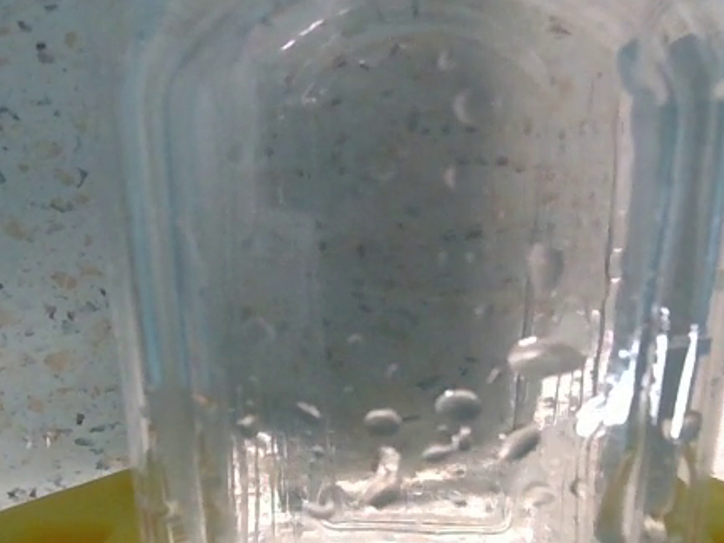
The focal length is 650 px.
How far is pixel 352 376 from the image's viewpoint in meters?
0.125

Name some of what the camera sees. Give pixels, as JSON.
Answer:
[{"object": "clear bottle", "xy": [428, 183]}]

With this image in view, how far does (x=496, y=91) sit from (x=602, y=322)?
0.049 metres

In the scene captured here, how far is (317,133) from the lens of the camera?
11.6 cm

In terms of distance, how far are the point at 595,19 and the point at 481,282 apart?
52 millimetres

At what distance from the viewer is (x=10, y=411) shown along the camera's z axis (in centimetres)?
12.4

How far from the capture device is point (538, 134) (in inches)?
4.59

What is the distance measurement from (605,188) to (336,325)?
0.057 meters

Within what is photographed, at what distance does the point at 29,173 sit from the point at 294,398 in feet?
0.203

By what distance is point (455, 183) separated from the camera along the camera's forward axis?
4.65 inches

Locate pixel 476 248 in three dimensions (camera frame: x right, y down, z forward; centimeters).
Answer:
(2.1, -0.4, 12.0)

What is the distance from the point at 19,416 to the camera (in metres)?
0.124

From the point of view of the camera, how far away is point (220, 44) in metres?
0.113

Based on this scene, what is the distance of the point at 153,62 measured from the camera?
114 millimetres

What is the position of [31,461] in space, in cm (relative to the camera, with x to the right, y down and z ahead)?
(-6.1, 3.5, 12.6)
